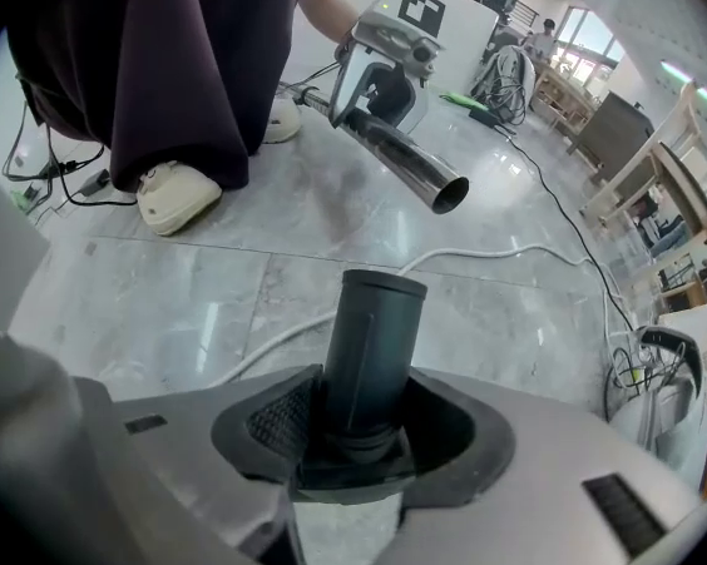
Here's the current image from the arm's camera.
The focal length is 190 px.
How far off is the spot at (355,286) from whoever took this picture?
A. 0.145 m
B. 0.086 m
B. 0.086 m
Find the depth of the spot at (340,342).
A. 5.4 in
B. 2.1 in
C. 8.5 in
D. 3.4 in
D. 3.4 in
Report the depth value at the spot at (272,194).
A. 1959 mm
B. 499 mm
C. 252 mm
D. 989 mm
C. 252 mm
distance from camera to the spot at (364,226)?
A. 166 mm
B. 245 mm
B. 245 mm
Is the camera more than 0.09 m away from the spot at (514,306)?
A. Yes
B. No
A. Yes
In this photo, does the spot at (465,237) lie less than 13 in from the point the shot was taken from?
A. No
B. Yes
B. Yes
